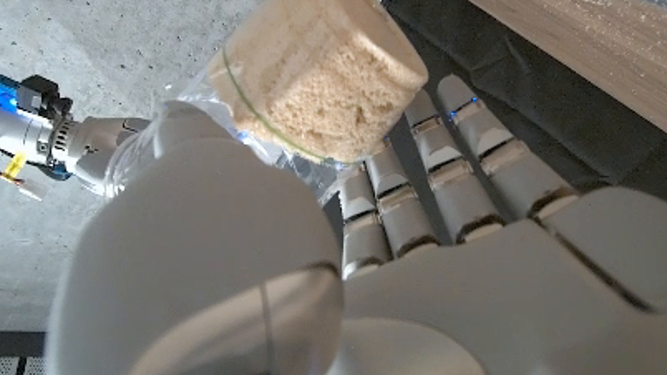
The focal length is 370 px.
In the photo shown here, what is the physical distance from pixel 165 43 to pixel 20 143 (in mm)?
552

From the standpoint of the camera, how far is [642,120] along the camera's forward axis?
427 mm

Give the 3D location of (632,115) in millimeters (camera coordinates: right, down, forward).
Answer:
(379, -84, 435)

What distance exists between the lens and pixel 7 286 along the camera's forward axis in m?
1.170

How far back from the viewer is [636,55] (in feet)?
1.003

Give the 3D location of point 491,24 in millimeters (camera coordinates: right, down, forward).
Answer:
(293, -278, 642)

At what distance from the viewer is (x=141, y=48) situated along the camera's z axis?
0.854m

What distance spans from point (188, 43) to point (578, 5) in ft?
2.669

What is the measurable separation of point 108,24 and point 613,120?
0.943 meters

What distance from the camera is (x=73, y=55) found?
2.688ft

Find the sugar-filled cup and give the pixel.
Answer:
(326, 58)

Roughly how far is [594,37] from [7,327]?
1676 mm

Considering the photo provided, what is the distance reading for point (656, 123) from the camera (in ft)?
1.330

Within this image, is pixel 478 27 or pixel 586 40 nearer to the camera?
pixel 586 40

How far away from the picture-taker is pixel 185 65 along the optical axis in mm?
909

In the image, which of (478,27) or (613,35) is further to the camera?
(478,27)

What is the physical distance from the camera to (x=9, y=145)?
383mm

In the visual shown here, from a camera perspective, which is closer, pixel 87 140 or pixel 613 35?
pixel 613 35
